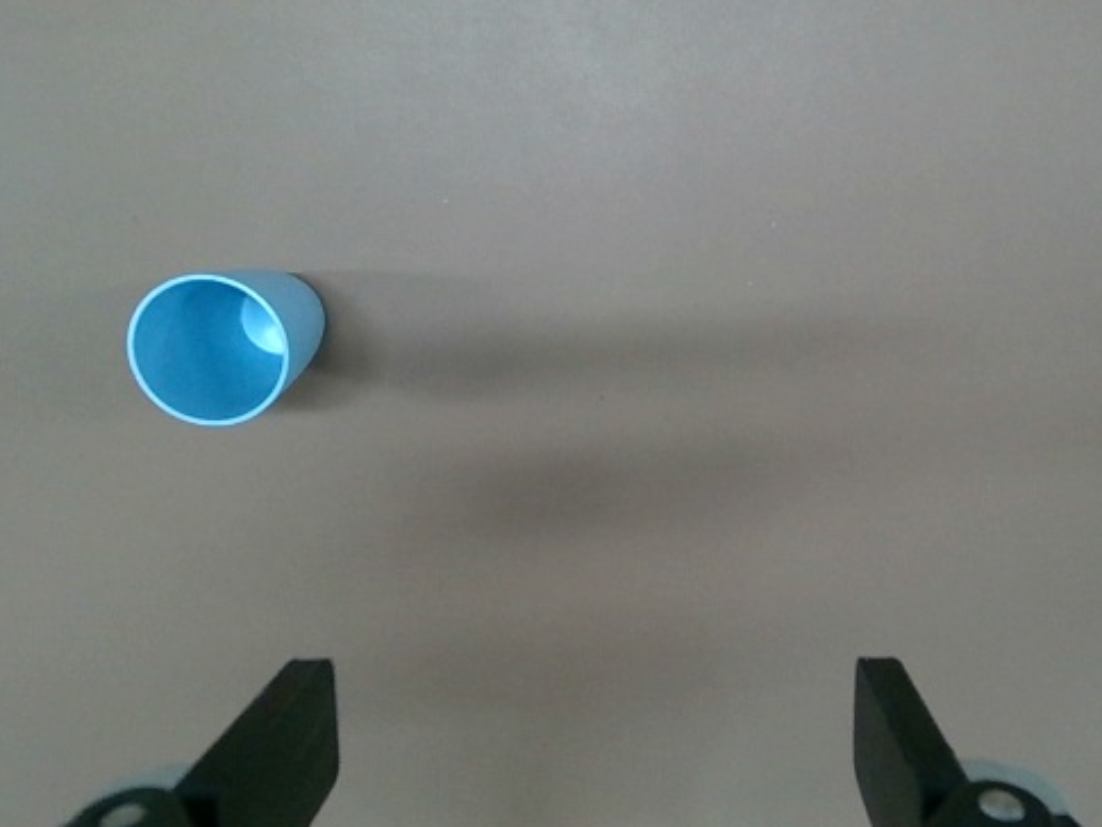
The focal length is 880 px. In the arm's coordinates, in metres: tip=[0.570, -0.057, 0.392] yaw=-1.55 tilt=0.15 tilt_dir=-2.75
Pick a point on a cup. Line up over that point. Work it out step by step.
Cup: pixel (219, 351)
Spot straight below the gripper: (603, 303)
Error right in the image ≈ -0.221 m
Error up in the image ≈ -0.015 m
Image right, in the arm's axes = (cos(yaw), sin(yaw)) = (cos(-1.55), sin(-1.55)) = (0.021, -1.000)
Image up, in the arm's axes = (-sin(yaw), cos(yaw)) = (1.000, 0.021)
Move = error right · image right + error up · image up = -0.221 · (0.021, -1.000) + (-0.015) · (1.000, 0.021) = (-0.020, 0.221) m
New position = tip + move = (0.570, -0.057) + (-0.020, 0.221) = (0.550, 0.164) m
Length of the move = √((-0.020)² + 0.221²) = 0.222 m
Lined up already (within 0.02 m)? 0.222 ≥ 0.02, so no
